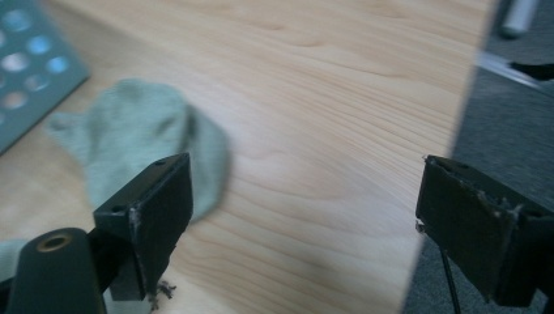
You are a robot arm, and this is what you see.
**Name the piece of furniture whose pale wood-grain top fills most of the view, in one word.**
Table

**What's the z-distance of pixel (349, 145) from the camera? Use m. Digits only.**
0.177

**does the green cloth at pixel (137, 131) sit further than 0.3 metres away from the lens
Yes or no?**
No.

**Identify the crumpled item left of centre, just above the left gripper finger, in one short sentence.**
It is a green cloth.

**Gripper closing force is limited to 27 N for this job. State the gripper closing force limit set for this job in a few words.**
27 N

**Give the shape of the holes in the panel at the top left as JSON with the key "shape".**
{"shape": "round"}

